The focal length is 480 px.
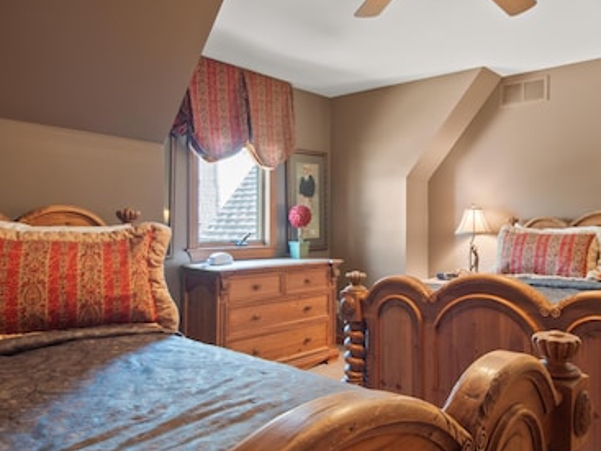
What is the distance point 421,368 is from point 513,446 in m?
1.22

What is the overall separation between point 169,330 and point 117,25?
1.34 metres

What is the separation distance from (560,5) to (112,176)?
2645 millimetres

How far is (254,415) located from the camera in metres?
1.02

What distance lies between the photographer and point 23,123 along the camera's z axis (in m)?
2.38

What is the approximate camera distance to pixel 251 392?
116 cm

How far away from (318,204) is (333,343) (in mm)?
1365

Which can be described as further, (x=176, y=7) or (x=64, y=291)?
(x=176, y=7)

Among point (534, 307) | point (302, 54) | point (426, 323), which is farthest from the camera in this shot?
point (302, 54)

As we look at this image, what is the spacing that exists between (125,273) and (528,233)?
2600mm

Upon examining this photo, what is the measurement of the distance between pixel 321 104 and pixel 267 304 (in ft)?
7.10

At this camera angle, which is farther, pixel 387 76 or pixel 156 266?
pixel 387 76

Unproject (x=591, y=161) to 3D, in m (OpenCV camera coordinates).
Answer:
(2.22, -0.49, 3.44)

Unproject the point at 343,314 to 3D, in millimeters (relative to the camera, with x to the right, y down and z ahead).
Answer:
(204, 409, 2195)

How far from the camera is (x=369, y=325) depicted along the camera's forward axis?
85.4 inches

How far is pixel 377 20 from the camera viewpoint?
3006 mm

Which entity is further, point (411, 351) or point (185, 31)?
point (185, 31)

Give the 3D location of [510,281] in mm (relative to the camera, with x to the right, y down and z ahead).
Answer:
(777, 206, 1688)

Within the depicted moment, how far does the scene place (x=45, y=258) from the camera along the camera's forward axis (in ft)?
5.78

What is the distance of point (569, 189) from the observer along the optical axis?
3547 mm

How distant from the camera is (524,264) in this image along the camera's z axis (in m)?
3.09

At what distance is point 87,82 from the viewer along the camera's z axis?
2.40 meters

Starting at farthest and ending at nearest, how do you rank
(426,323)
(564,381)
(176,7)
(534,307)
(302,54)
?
(302,54) > (176,7) > (426,323) > (534,307) > (564,381)
